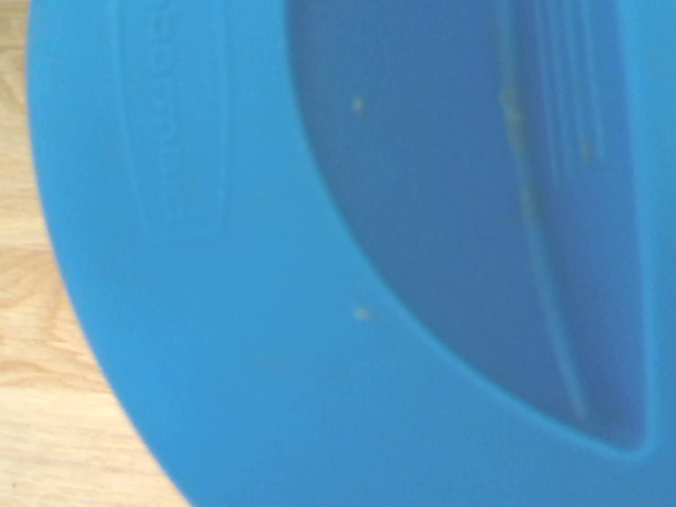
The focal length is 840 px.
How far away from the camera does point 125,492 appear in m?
0.304

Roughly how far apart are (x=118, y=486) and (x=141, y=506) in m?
0.011

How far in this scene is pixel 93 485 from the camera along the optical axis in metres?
0.304

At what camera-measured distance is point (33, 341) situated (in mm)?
307

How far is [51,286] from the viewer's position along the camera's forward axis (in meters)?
0.309

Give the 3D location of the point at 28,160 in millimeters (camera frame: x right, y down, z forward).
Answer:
(-115, -35, 312)

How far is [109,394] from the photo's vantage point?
307 mm

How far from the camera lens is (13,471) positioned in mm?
303

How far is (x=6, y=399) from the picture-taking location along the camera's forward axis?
0.305 meters

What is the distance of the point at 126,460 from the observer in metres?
0.305

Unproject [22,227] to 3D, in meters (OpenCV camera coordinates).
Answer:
(-0.116, -0.010, 0.310)
